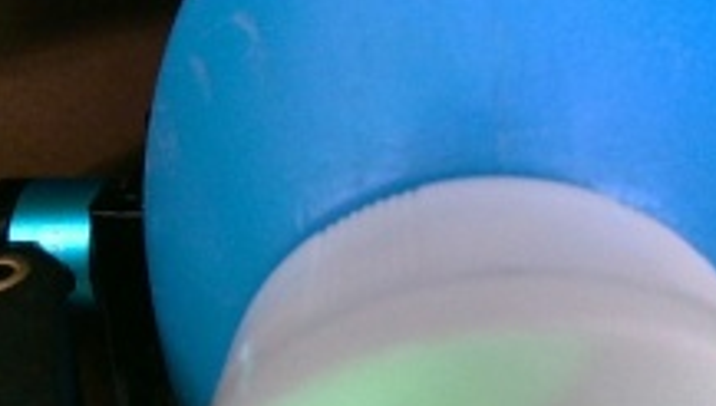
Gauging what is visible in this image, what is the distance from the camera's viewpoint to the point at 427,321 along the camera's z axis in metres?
0.057

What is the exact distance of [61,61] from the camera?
12.3cm

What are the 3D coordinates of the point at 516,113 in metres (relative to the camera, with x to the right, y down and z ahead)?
(0.016, -0.009, 0.071)

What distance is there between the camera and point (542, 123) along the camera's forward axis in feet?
0.232

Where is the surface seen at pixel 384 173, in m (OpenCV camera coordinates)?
(0.003, -0.003, 0.072)

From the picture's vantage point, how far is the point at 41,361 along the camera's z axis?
6.9 cm

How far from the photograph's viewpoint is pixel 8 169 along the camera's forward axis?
0.273 feet

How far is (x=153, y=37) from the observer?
0.157 m

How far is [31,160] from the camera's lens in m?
0.087

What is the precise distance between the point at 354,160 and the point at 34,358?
0.036 metres

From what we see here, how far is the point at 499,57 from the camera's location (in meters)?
0.070

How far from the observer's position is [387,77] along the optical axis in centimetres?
7.1

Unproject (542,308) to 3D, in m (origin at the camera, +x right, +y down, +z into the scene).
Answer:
(0.014, 0.008, 0.057)
